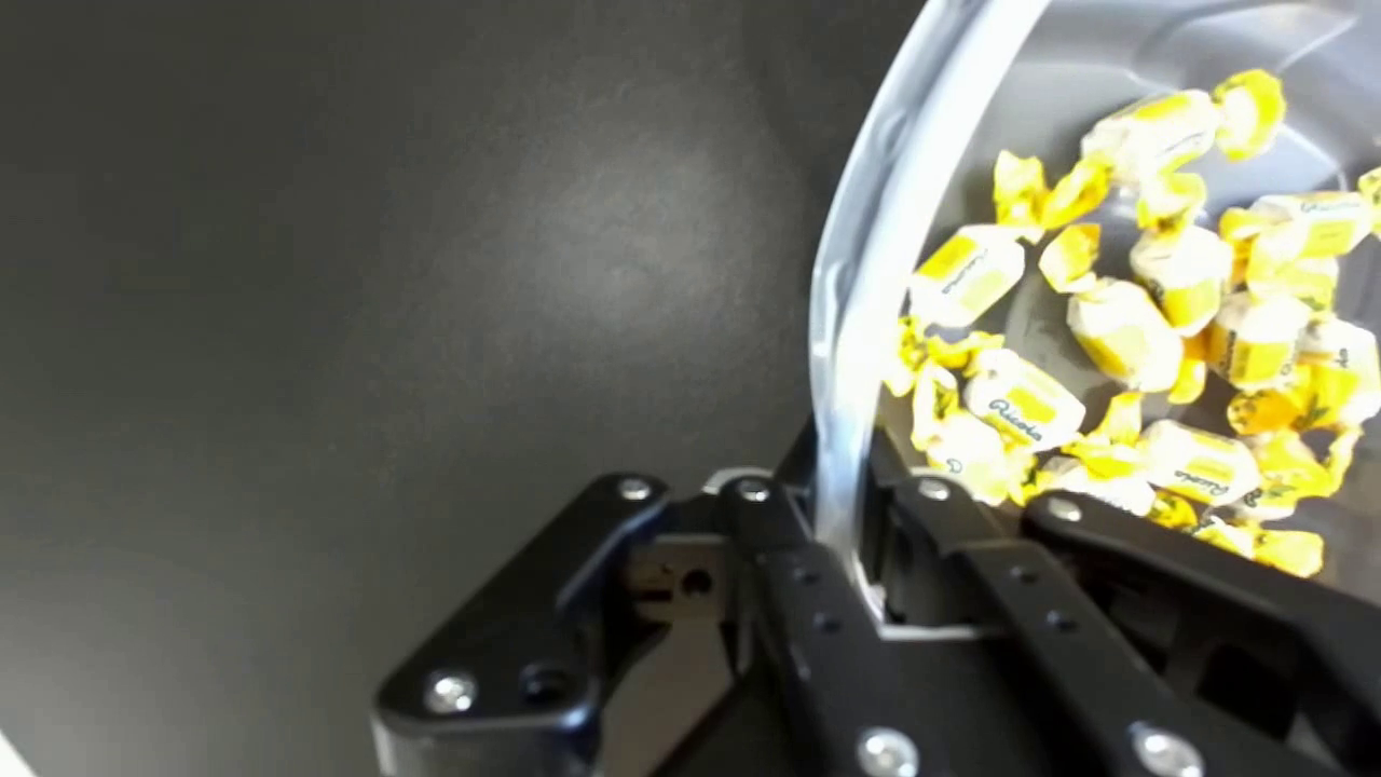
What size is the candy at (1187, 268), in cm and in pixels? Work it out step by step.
Real size ≈ 2.2 cm
Opposite edges: (1163, 234), (1218, 311)
Size in pixels = √((1218 - 1163)² + (311 - 234)²) = 95 px
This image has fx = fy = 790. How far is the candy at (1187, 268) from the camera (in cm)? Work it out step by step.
Distance from the camera = focal length × real size / size in pixels = 790 × 2.2 / 95 = 18.3 cm
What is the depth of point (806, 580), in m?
0.097
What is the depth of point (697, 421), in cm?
25.4
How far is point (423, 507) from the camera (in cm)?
28.8
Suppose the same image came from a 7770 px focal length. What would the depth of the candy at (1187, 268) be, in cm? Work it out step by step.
Distance from the camera = focal length × real size / size in pixels = 7770 × 2.2 / 95 = 179.9 cm
